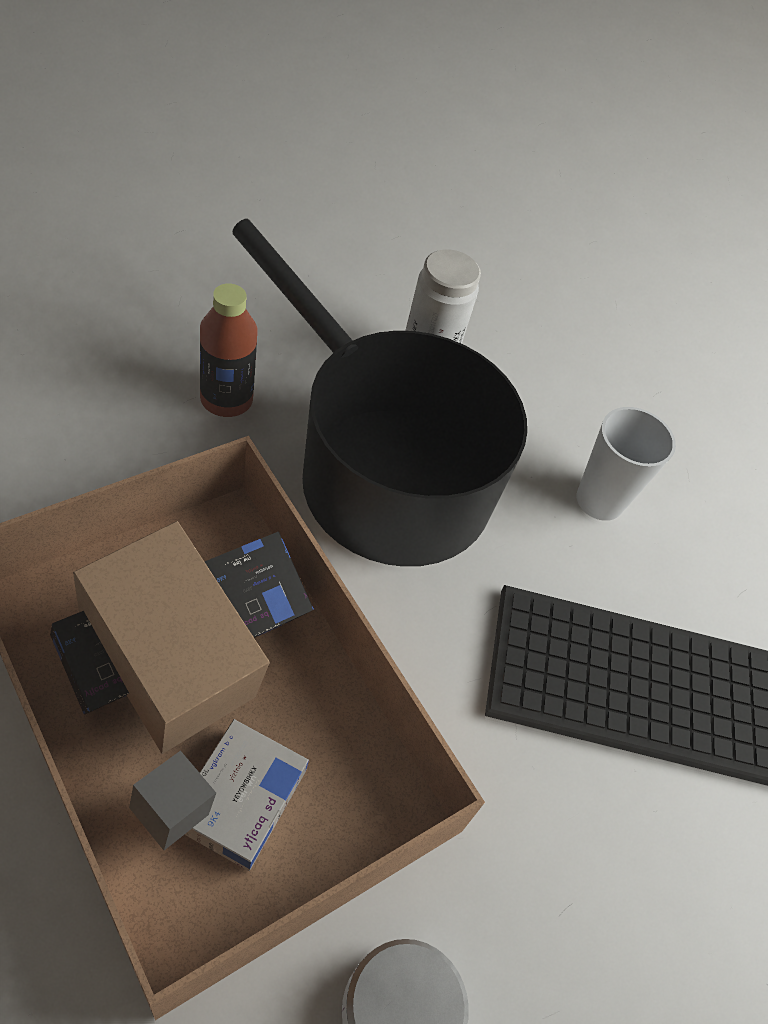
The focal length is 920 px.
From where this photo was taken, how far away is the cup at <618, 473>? 0.871 m
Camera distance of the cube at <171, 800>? 0.641 m
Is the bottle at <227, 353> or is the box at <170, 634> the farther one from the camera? the bottle
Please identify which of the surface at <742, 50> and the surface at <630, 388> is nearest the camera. the surface at <630, 388>
